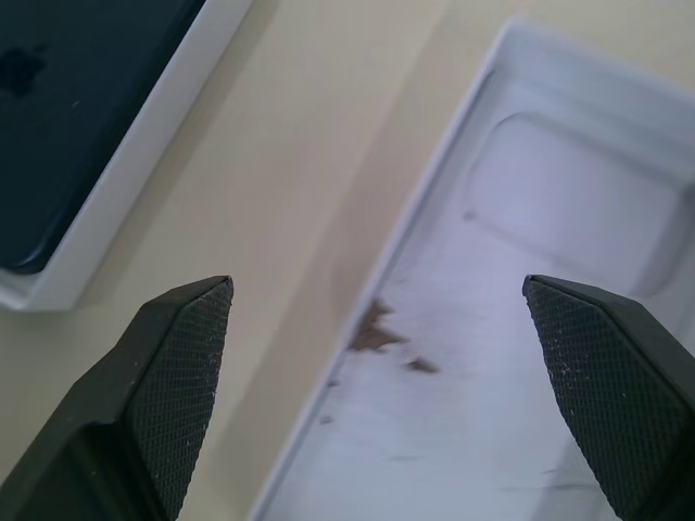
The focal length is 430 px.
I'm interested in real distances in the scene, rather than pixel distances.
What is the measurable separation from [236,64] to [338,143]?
2.05 inches

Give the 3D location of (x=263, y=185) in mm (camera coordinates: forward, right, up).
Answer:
(163, -30, 29)

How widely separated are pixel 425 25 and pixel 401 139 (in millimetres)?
47

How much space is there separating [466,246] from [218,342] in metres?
0.10

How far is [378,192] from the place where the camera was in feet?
0.53

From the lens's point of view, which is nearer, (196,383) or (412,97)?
(196,383)

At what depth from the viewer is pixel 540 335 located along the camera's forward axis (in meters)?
0.10

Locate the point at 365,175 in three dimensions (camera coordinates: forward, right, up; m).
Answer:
(0.162, 0.009, 0.032)

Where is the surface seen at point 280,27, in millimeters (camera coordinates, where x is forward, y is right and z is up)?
(169, -24, 92)

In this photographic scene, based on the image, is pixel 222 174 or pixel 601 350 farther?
pixel 222 174

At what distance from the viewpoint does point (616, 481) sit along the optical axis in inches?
2.70

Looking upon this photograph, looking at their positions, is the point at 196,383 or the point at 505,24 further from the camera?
the point at 505,24

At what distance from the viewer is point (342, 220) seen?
0.526ft

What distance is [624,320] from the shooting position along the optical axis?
7.2 centimetres

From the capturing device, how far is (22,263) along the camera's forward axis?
5.61 inches

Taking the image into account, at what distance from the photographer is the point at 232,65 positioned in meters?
0.17

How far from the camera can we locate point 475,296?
0.500ft

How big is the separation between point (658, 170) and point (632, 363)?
121mm

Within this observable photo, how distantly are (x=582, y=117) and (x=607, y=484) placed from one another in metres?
0.13

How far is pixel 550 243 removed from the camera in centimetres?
15.3

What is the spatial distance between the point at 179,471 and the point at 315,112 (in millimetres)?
134
